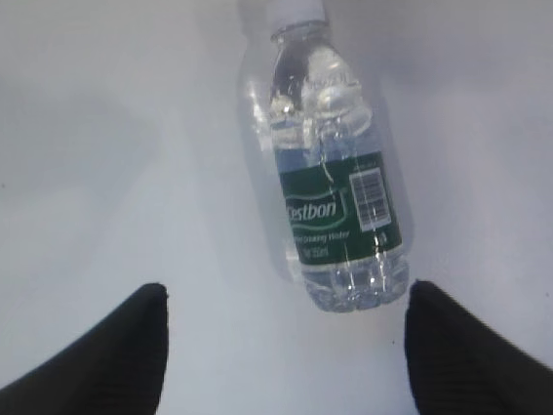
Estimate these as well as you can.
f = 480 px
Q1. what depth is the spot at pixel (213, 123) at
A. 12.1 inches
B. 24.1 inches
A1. A

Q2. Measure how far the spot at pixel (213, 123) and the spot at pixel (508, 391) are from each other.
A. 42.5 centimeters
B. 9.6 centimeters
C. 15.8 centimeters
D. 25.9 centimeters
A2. D

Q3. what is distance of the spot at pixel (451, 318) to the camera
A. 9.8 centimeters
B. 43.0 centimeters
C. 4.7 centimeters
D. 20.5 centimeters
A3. A

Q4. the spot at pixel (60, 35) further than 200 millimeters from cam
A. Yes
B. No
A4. A

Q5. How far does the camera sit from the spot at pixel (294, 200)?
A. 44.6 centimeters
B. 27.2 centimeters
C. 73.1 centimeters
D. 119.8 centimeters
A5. B

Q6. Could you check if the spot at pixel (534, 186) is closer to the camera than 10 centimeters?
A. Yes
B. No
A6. B

